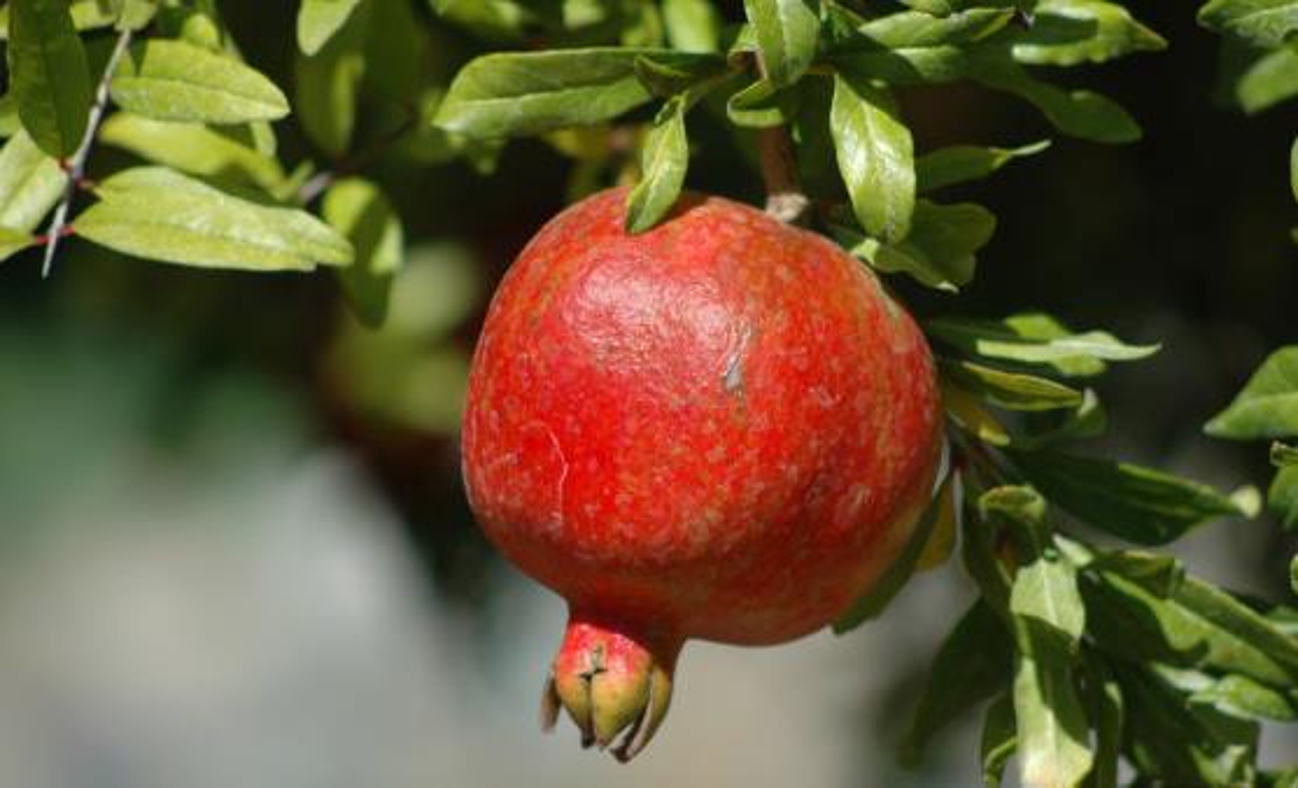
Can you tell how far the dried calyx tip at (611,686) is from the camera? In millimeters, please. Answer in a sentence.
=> The dried calyx tip at (611,686) appears at a camera distance of 614 millimeters.
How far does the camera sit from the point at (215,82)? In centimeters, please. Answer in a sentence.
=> The point at (215,82) lies at roughly 64.5 centimeters from the camera.
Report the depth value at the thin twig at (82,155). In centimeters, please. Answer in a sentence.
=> In camera coordinates, the thin twig at (82,155) has a depth of 65.7 centimeters.
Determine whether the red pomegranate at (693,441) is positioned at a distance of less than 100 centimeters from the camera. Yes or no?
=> Yes
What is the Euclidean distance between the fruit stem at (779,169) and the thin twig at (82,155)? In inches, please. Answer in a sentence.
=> Between the fruit stem at (779,169) and the thin twig at (82,155), the distance is 5.4 inches.
